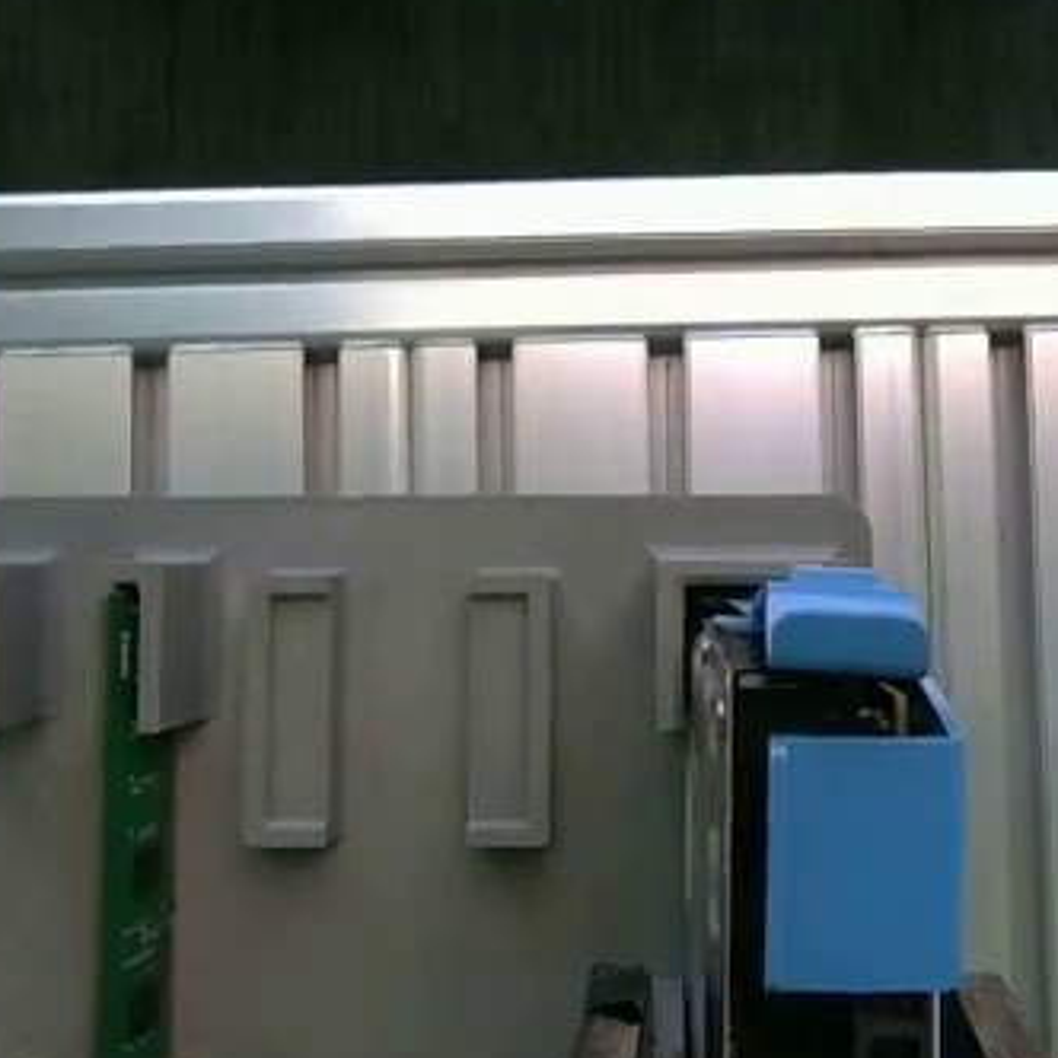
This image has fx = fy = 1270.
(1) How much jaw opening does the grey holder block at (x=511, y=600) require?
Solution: My estimate is 1.9 cm.
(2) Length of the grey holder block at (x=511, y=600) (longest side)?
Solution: Looks like 5.9 cm.
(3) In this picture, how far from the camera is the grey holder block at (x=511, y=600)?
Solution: The depth is 27.3 cm.
